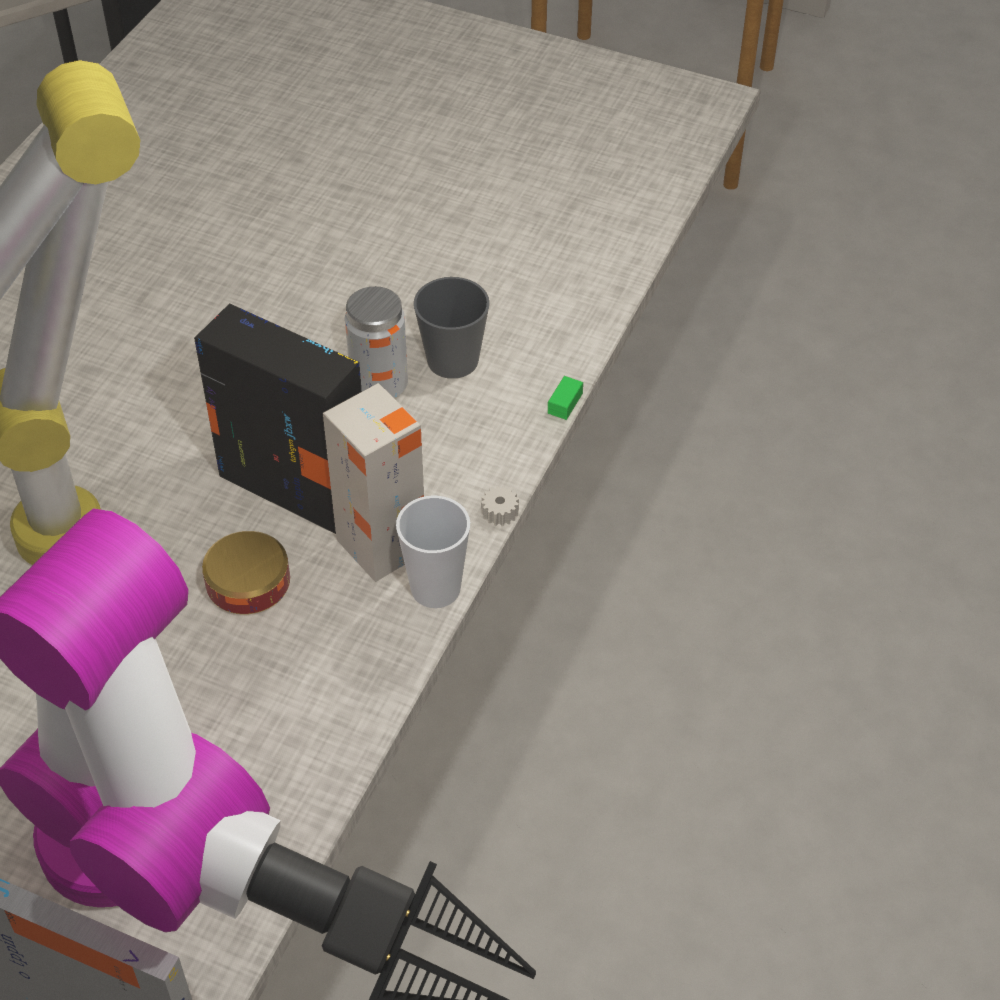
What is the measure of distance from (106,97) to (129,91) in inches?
35.23

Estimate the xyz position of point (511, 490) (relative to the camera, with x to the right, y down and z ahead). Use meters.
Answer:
(0.012, -0.010, 1.814)

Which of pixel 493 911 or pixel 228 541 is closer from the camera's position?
pixel 228 541

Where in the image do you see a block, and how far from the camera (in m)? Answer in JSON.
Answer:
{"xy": [565, 397], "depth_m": 1.897}

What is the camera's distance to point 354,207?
2.128 meters

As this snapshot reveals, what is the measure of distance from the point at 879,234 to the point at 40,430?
1977mm

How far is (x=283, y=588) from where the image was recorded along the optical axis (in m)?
1.735

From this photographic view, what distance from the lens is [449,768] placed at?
2.466 m

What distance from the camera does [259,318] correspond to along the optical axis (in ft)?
5.597

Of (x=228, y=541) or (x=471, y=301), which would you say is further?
(x=471, y=301)

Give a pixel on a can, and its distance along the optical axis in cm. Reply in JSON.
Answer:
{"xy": [246, 572], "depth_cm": 172.3}

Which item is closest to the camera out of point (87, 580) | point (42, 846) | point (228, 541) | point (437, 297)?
point (87, 580)

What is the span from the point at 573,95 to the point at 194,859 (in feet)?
4.392

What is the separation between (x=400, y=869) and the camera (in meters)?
2.364

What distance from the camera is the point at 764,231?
3.199 meters

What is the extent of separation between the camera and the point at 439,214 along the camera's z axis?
2120mm

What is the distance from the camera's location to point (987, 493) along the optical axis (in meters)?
2.797

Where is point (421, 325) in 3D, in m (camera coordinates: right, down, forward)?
(-0.085, -0.189, 1.888)

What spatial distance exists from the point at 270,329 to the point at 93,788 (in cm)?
50.1
